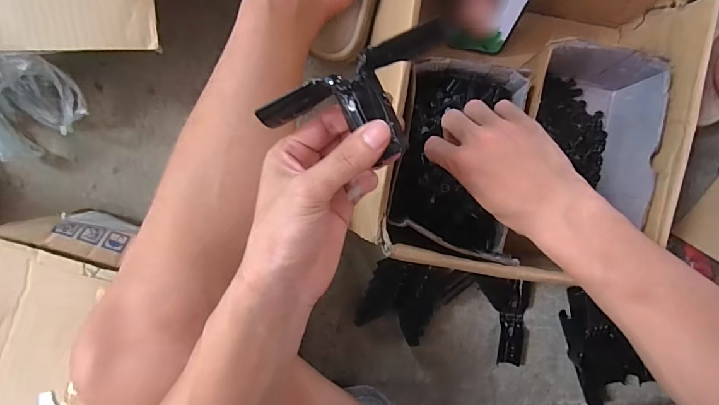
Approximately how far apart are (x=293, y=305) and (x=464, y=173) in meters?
0.17

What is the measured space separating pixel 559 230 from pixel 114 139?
0.51 meters

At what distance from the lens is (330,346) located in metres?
0.54

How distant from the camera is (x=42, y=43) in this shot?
39.6cm

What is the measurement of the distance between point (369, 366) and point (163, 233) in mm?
317

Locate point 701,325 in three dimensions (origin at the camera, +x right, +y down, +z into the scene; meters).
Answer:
(0.217, 0.078, 0.241)

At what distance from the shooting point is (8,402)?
41.6 cm

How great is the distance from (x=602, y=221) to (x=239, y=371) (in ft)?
0.88

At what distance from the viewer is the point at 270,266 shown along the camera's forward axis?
25.4 centimetres

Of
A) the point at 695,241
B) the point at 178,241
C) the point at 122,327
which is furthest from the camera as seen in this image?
the point at 695,241

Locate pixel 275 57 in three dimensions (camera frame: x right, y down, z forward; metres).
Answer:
(-0.082, -0.143, 0.414)

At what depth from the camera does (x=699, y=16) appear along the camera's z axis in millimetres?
395

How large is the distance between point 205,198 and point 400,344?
0.32 m

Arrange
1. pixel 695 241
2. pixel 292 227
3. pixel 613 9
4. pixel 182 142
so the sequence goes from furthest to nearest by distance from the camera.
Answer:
pixel 695 241 → pixel 613 9 → pixel 182 142 → pixel 292 227

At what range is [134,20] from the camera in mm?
394

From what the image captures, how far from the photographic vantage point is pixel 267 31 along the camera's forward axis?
410 mm

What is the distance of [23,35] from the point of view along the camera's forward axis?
15.44 inches

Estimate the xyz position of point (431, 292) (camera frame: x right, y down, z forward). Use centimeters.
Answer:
(9.1, 11.2, 50.0)

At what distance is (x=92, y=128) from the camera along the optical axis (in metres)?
0.52

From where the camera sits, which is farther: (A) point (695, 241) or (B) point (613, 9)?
(A) point (695, 241)

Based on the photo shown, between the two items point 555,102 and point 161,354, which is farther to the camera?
point 555,102

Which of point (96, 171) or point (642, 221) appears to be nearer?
point (642, 221)

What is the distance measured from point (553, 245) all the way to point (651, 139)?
0.23 metres
